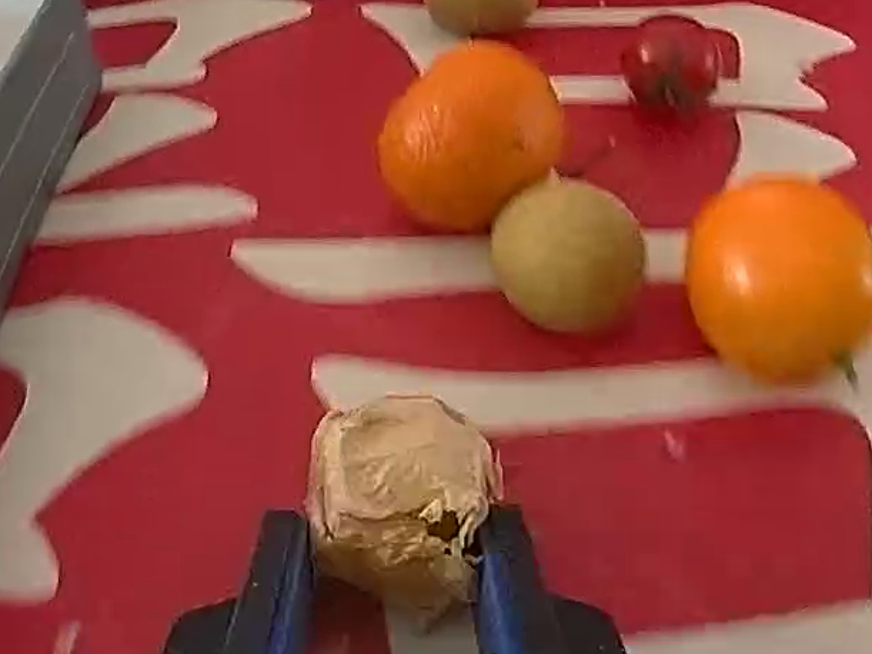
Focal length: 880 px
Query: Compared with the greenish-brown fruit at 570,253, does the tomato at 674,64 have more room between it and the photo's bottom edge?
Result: yes
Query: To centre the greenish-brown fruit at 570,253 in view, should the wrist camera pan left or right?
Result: right
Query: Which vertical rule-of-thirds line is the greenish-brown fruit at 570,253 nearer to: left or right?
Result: right
